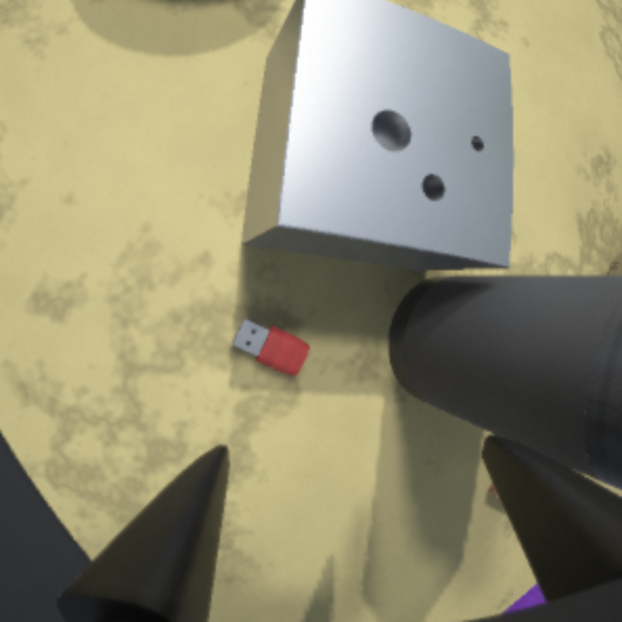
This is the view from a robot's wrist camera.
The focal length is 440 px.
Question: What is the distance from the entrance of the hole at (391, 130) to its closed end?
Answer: about 1.0 cm

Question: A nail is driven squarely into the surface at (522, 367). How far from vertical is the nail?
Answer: about 90°

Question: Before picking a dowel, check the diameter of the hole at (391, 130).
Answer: about 1.4 cm

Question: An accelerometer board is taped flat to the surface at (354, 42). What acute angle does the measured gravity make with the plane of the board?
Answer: about 90°

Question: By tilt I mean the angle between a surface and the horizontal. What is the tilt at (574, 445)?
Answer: about 90°

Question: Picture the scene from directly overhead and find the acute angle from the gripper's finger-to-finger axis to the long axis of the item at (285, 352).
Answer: about 27°

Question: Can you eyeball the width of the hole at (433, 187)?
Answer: about 0.9 cm

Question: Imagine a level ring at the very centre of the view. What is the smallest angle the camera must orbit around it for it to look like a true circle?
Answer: about 18°

